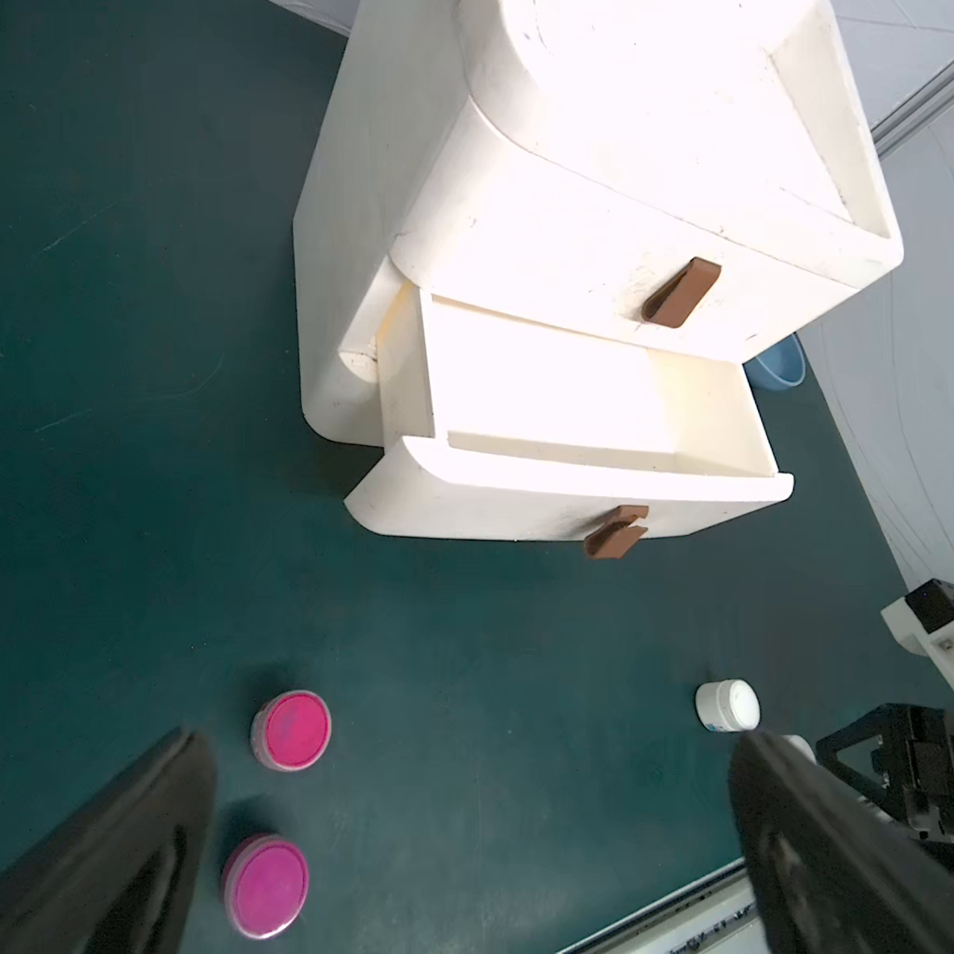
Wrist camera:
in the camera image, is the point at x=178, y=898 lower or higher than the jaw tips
lower

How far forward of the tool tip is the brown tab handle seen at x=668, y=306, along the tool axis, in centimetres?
20.4

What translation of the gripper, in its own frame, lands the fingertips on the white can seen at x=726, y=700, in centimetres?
right: 19.0 / down: 25.0 / forward: 22.4

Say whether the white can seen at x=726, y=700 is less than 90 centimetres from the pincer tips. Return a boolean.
true

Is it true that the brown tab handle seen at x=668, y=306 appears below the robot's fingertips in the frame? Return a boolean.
false

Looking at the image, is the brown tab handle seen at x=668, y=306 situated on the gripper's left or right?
right

